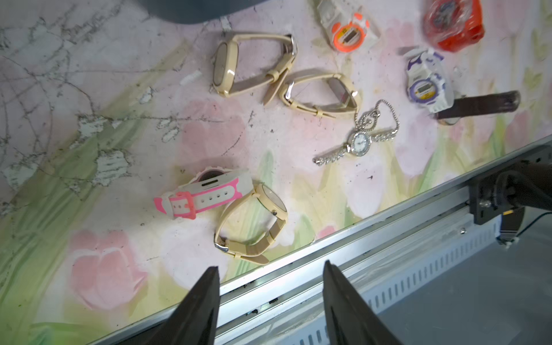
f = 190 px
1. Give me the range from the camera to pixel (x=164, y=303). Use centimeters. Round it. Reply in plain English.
As far as I can tell, pixel (x=164, y=303) is 17 centimeters from the camera.
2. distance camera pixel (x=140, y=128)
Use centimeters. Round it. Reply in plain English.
The z-distance from the camera to pixel (x=140, y=128) is 15 centimeters.
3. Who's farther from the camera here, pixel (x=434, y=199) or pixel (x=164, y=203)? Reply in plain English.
Out of pixel (x=434, y=199) and pixel (x=164, y=203), the one further from the camera is pixel (x=434, y=199).
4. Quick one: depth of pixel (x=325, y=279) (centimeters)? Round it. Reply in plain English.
Pixel (x=325, y=279) has a depth from the camera of 9 centimeters.
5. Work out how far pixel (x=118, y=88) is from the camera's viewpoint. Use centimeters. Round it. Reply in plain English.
The camera sees pixel (x=118, y=88) at a depth of 14 centimeters.
